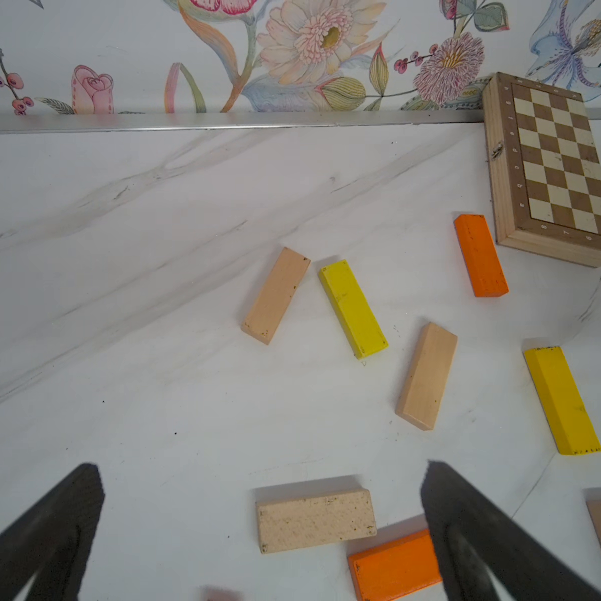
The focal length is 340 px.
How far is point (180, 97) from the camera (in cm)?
41.4
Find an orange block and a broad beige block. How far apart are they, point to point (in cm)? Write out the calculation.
Orange block: pixel (487, 278), depth ≈ 34.8 cm
Broad beige block: pixel (330, 518), depth ≈ 25.3 cm
Offset across the image ≈ 24.9 cm
Depth offset = 34.8 − 25.3 = 9.5 cm
Distance = √(offset across the image² + depth offset²) = √(24.9² + 9.5²) = 26.7 cm
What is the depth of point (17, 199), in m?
0.34
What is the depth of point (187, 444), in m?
0.27
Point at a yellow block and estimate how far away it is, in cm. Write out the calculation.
Pixel: (577, 441)
Edges: (543, 408), (579, 394)
Size in the image = √((579 − 543)² + (408 − 394)²) = 39 px
Actual size ≈ 3.6 cm
Distance from the camera = focal length × actual size ÷ size in the image = 340 × 3.6 ÷ 39 = 31.4 cm
